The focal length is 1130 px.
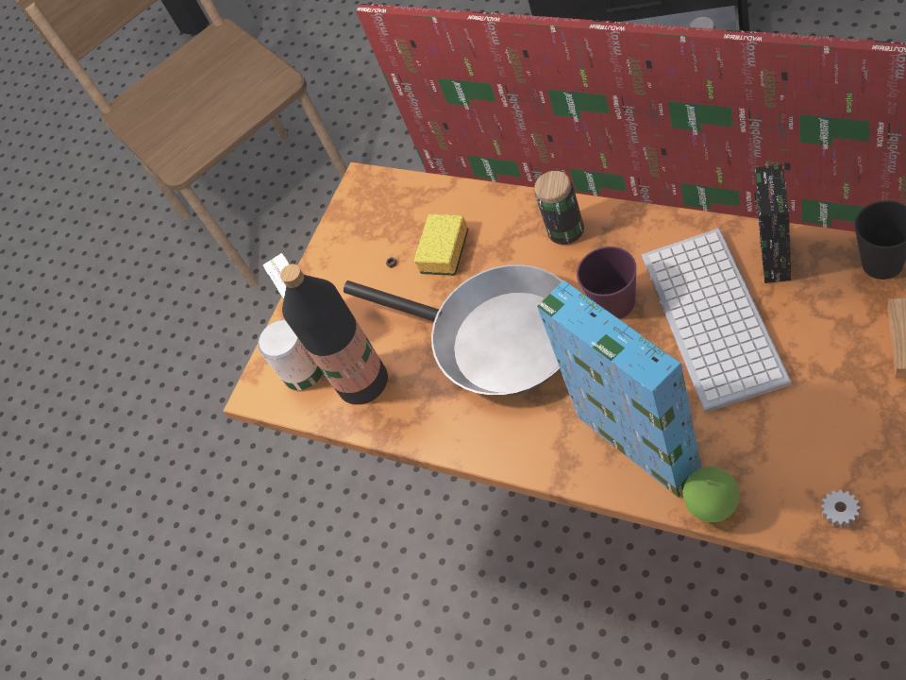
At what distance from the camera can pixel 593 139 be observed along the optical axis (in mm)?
2120

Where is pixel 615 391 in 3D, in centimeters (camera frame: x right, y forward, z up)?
(21.0, 145.8, -6.6)

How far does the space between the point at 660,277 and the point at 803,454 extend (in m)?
0.364

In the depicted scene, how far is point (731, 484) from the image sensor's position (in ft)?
5.005

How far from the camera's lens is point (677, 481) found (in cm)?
155.8

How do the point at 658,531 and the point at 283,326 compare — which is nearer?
the point at 283,326

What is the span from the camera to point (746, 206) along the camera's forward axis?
2125 mm

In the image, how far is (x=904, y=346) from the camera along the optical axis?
5.250 feet

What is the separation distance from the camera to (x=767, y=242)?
5.427 ft

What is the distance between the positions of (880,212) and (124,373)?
2.112 metres

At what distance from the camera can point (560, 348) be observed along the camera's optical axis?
1.510 m

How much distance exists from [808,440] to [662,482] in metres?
0.212

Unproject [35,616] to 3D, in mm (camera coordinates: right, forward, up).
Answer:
(-1019, 2764, -673)

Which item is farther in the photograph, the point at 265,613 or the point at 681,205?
the point at 265,613

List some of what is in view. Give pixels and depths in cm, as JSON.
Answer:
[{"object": "cup", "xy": [610, 279], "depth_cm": 179.7}, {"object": "box", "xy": [773, 223], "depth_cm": 161.6}]

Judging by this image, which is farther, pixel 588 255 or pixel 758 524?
pixel 588 255

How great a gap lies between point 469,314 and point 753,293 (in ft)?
1.478

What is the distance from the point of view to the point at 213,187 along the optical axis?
3.385 m
